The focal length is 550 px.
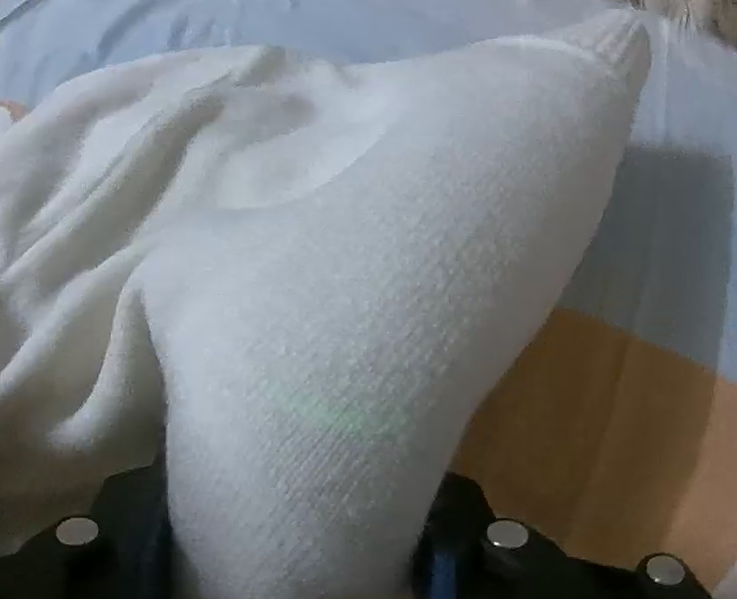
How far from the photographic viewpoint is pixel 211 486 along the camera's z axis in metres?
0.08

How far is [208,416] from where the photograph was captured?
8.6 cm

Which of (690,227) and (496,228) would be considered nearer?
(496,228)

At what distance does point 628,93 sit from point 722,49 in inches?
8.63

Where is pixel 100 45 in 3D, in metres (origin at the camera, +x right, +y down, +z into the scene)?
(-0.158, -0.156, 0.280)

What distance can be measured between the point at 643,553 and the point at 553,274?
8.6 centimetres

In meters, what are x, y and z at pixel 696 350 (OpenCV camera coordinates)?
(0.113, 0.017, 0.164)

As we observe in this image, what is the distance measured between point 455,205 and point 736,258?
6.01 inches

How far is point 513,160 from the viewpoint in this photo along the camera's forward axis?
0.12 meters

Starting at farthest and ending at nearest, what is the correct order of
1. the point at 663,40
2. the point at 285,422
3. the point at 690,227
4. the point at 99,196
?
the point at 663,40, the point at 690,227, the point at 99,196, the point at 285,422

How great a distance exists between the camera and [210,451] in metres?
0.08

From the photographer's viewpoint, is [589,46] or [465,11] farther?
[465,11]

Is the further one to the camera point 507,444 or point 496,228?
point 507,444

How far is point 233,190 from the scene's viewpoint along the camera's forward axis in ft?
0.47

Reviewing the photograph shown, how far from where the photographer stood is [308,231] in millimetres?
104

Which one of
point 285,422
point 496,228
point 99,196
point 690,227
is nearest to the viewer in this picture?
point 285,422

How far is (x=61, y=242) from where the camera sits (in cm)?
13.0

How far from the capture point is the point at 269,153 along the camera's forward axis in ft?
0.49

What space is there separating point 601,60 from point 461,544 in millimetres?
140

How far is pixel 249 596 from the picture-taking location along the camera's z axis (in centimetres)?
7.5

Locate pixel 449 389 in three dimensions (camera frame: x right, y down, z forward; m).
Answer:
(0.014, 0.015, 0.092)

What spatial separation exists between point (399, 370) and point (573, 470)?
0.09 meters

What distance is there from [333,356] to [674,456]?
121 mm
